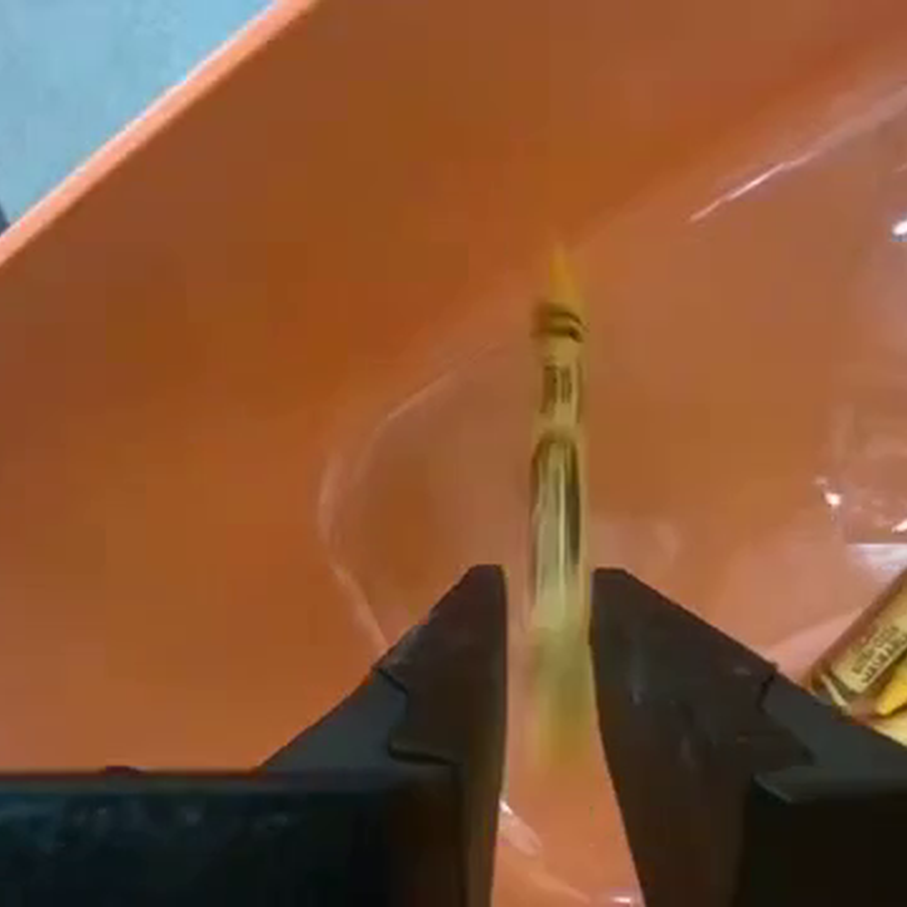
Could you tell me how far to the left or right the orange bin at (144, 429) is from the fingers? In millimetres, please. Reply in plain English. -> The lateral move that lines the hand up with the orange bin at (144, 429) is 70 mm to the left.
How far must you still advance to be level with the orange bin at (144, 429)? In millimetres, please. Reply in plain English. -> Projected onto the approach axis, the distance from the fingertips to the orange bin at (144, 429) comes to 42 mm.
